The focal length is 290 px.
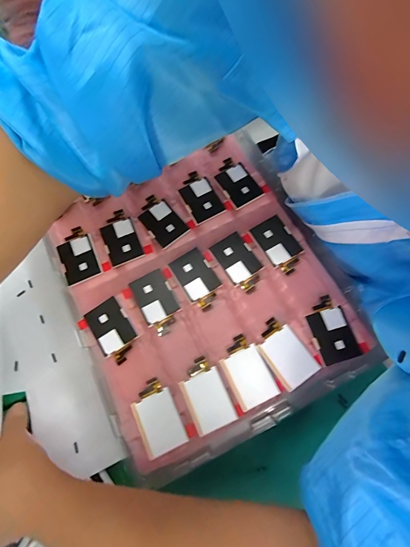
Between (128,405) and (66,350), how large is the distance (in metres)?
0.118

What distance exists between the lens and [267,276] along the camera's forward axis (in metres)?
0.284

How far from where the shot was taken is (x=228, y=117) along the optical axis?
233 mm

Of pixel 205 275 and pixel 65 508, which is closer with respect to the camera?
pixel 65 508

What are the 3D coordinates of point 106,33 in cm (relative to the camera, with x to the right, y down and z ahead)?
(-5.1, -12.4, 15.1)

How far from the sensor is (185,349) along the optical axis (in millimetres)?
266

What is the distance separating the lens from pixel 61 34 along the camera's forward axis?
15.5cm

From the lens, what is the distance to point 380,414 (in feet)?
0.520

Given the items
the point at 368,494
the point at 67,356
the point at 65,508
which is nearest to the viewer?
the point at 368,494

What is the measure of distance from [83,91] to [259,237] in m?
0.191

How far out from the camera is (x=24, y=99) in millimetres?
179

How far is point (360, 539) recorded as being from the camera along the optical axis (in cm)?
12.8

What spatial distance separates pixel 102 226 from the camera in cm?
30.7

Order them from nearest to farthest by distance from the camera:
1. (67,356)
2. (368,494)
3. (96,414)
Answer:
(368,494)
(96,414)
(67,356)

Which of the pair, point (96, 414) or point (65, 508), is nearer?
point (65, 508)

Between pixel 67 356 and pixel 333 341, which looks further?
pixel 67 356

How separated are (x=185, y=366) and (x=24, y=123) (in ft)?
0.704

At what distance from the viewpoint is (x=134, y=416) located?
252 mm

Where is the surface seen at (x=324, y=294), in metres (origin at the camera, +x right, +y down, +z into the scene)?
(0.113, 0.020, 0.275)

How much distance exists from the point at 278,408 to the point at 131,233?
21.6 centimetres

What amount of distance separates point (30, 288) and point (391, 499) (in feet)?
1.219

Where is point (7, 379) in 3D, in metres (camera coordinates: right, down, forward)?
(-0.218, 0.117, 0.321)

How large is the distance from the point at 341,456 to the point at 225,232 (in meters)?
0.211
